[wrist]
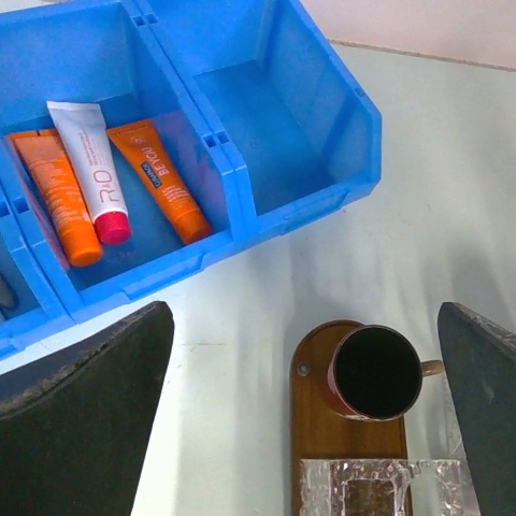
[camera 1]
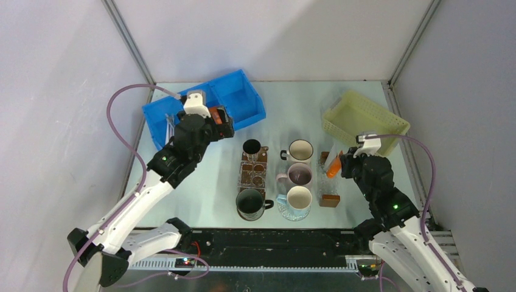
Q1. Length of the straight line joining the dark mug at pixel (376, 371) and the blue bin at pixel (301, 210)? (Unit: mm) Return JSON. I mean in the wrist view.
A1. {"estimate_mm": 165}

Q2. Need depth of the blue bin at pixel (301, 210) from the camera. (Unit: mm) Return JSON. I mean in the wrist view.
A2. {"estimate_mm": 437}

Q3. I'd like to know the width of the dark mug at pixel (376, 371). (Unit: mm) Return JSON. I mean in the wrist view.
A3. {"estimate_mm": 66}

